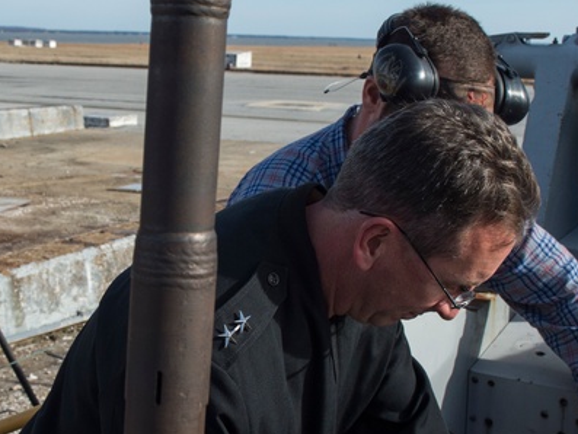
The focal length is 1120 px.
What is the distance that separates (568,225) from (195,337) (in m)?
3.74

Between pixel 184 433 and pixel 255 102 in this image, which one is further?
pixel 255 102

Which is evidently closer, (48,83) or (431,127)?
(431,127)

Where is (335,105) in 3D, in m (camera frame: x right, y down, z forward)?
(0.91, -2.21, 22.73)

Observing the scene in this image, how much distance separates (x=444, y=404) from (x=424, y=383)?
1.26m

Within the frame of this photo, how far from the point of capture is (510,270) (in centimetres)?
319

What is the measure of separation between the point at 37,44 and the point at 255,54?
76.6 ft

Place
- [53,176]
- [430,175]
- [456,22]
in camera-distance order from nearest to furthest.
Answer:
[430,175] → [456,22] → [53,176]

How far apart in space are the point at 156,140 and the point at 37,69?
3570 centimetres

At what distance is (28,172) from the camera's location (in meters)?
11.0

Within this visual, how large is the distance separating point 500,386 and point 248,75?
30583mm

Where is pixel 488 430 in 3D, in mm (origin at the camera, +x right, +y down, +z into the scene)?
(673, 723, 3810)

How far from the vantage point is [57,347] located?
6.38 m

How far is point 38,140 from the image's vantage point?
13935 mm

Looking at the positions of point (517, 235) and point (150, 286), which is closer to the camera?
point (150, 286)

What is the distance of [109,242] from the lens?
7.26 meters

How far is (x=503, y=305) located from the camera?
415cm

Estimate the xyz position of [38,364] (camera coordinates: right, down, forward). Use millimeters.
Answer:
(-1366, 804, 5997)

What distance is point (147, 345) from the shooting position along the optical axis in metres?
1.04

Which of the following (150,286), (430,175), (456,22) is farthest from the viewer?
(456,22)

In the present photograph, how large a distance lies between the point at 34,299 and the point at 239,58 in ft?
110

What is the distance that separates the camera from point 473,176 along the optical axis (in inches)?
78.2

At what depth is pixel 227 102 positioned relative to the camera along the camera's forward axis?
2183cm
